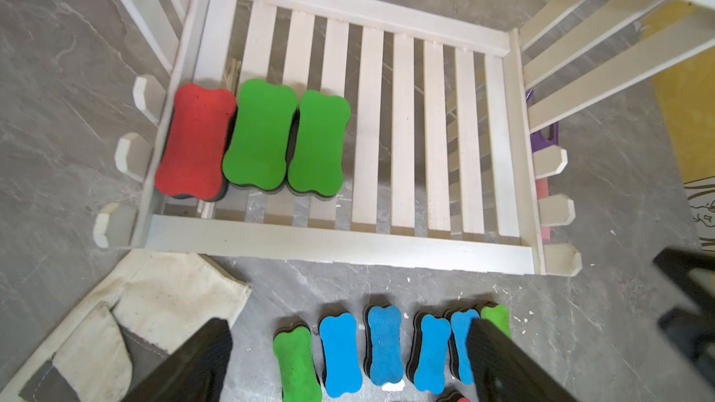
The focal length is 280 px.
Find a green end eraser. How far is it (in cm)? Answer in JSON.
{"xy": [324, 113], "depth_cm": 19.5}
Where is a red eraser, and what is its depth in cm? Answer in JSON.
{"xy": [204, 109], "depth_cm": 17.7}
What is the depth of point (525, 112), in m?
0.240
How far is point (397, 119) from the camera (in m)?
0.228
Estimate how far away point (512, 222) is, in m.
0.229
